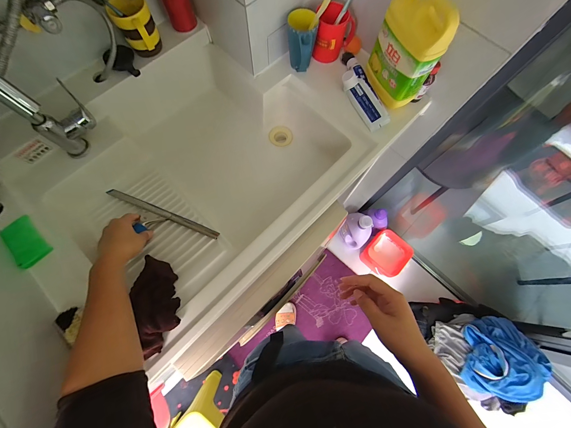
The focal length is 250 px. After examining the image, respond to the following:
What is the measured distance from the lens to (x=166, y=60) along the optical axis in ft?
2.159

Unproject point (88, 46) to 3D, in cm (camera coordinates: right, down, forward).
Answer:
(-45.6, -38.8, 57.1)

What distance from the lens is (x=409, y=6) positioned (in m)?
0.472

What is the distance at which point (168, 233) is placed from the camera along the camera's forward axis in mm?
573

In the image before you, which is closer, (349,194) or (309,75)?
(309,75)

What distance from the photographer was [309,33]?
55.9cm

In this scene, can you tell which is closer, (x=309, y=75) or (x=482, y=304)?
(x=309, y=75)

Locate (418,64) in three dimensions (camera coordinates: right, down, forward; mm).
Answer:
(267, -300, 495)

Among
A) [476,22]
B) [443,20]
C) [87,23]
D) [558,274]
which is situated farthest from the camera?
[558,274]

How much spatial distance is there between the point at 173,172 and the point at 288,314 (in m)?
1.004

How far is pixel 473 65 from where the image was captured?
586 millimetres

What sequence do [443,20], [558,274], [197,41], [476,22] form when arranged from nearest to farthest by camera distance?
1. [443,20]
2. [476,22]
3. [197,41]
4. [558,274]

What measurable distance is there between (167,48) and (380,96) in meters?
0.568

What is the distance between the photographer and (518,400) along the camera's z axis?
1.027 meters

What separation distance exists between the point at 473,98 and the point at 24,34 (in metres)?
1.035

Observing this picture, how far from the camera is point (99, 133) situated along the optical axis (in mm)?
627

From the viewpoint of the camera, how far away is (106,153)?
657 mm

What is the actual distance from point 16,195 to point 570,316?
2169 millimetres

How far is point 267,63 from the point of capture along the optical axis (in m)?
0.656

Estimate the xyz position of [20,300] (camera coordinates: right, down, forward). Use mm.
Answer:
(-468, 154, 436)

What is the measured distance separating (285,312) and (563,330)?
1.305 metres

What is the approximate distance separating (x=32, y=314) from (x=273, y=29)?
2.493 feet

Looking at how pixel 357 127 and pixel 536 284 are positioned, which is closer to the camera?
pixel 357 127
